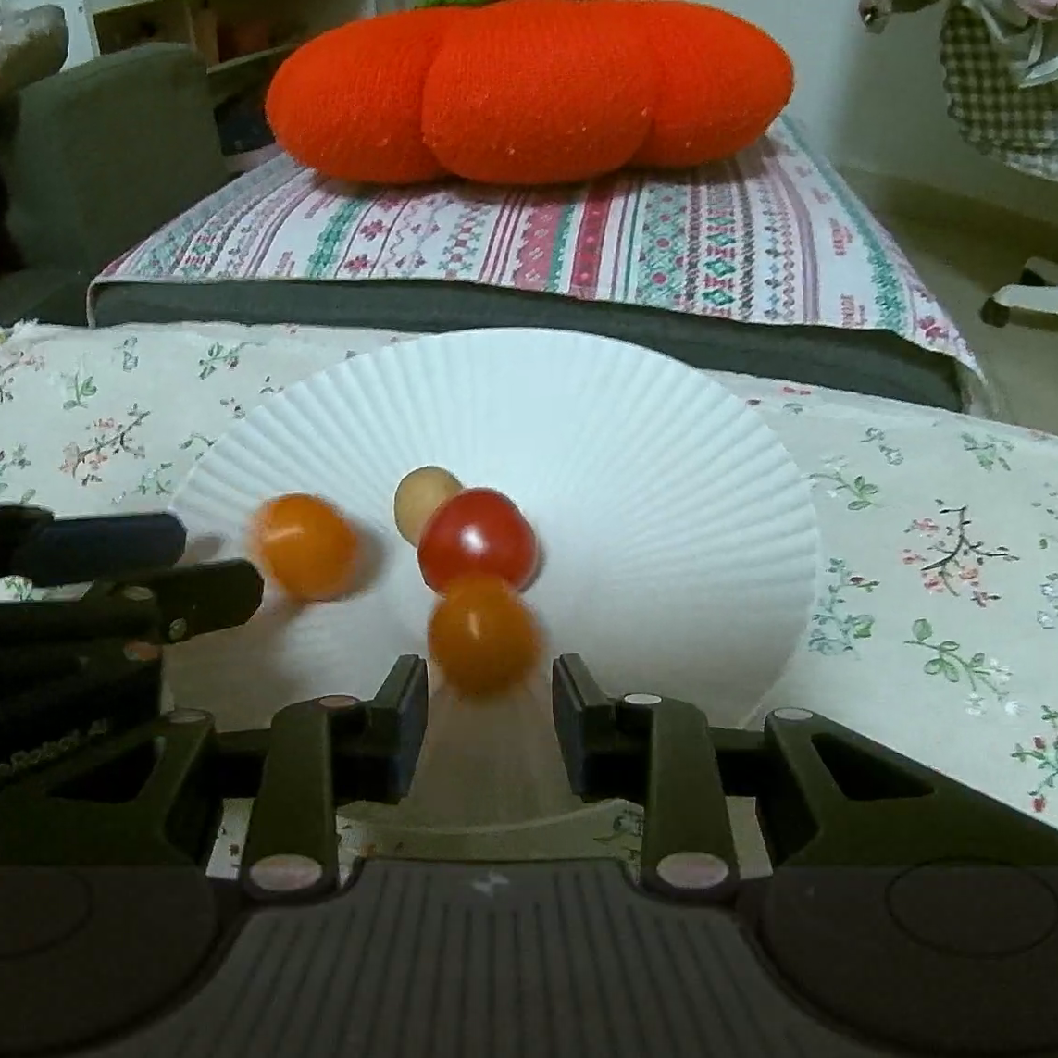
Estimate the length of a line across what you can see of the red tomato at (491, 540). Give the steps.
Physical size ≈ 3.8 cm
Opposite edges: (417, 542), (536, 539)
Size in the image = √((536 − 417)² + (542 − 539)²) = 119 px
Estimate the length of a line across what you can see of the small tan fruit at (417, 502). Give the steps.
Physical size ≈ 2.7 cm
Opposite edges: (396, 527), (445, 469)
Size in the image = √((445 − 396)² + (527 − 469)²) = 76 px
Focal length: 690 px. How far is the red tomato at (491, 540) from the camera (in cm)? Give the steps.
Depth = focal length × physical size ÷ size in the image = 690 × 3.8 ÷ 119 = 22.0 cm
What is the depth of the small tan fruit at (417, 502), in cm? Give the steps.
Depth = focal length × physical size ÷ size in the image = 690 × 2.7 ÷ 76 = 24.5 cm
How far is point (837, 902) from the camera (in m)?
0.05
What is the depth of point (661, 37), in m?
0.30
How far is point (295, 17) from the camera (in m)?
1.47
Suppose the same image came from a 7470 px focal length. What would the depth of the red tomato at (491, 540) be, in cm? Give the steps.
Depth = focal length × physical size ÷ size in the image = 7470 × 3.8 ÷ 119 = 238.5 cm
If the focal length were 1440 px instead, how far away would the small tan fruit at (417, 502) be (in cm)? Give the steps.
Depth = focal length × physical size ÷ size in the image = 1440 × 2.7 ÷ 76 = 51.2 cm
